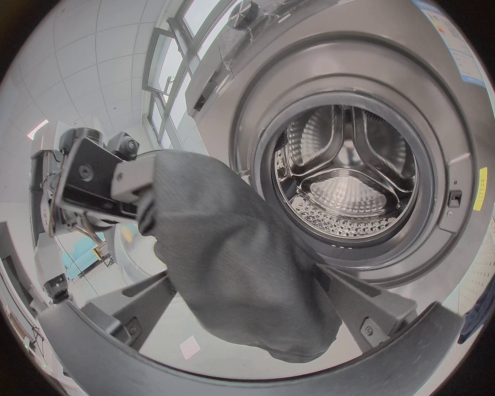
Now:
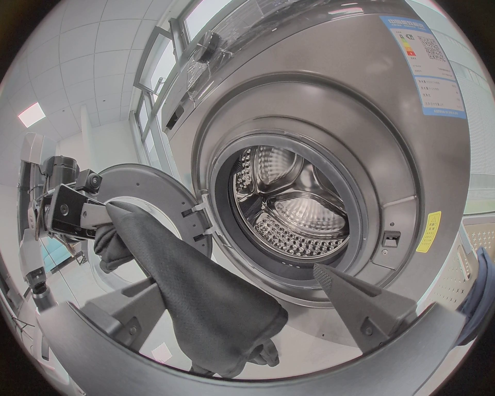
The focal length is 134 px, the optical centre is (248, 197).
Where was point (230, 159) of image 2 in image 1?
[280, 129]
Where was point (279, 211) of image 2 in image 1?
[314, 194]
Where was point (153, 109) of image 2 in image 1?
[166, 109]
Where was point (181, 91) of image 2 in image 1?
[212, 65]
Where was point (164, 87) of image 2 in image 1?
[174, 85]
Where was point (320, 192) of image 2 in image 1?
[360, 168]
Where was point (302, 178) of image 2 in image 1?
[340, 156]
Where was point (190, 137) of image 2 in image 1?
[226, 113]
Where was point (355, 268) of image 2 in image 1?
[421, 236]
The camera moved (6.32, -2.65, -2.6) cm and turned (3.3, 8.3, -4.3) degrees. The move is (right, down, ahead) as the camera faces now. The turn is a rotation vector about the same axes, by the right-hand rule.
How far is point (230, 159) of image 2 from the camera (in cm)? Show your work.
Match in image 1: (280, 129)
Lens distortion: too large to triangulate
Depth by eye ≈ 24.4 cm
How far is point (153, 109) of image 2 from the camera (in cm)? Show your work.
Match in image 1: (166, 109)
Lens distortion: too large to triangulate
Depth by eye ≈ 190.8 cm
